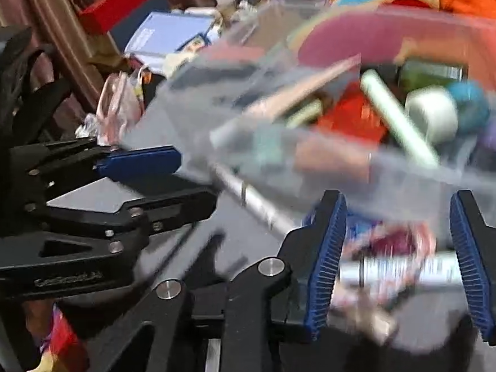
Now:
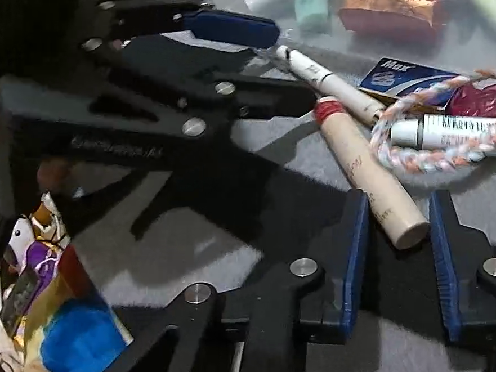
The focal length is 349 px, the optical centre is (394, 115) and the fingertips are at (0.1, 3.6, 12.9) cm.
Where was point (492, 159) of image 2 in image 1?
[408, 294]
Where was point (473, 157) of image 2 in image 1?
[390, 296]
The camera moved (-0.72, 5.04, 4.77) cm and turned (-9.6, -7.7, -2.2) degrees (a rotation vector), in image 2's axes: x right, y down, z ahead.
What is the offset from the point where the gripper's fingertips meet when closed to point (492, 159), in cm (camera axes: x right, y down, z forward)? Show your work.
In image 1: (408, 294)
Lens distortion: too large to triangulate
Estimated depth ~ 14.6 cm
Right of the camera ~ 4.3 cm
Down from the camera ~ 1.9 cm
From the fingertips = (right, down, depth) - fingertips = (4.3, 1.9, 14.6) - (0.1, 3.6, 12.9) = (4.2, -1.7, 1.7) cm
Between the fingers? no
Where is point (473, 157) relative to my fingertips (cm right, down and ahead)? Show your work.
In image 1: (390, 296)
Lens distortion: too large to triangulate
Estimated depth ~ 13.3 cm
Right of the camera = (x - centre x) * depth / focal length = (473 - 394) * 13.3 / 349 = 3.0 cm
Down from the camera = (y - centre y) * depth / focal length = (157 - 115) * 13.3 / 349 = 1.6 cm
From the fingertips = (right, down, depth) - fingertips = (3.0, 1.6, 13.3) - (0.1, 3.6, 12.9) = (2.9, -2.0, 0.4) cm
Between the fingers? no
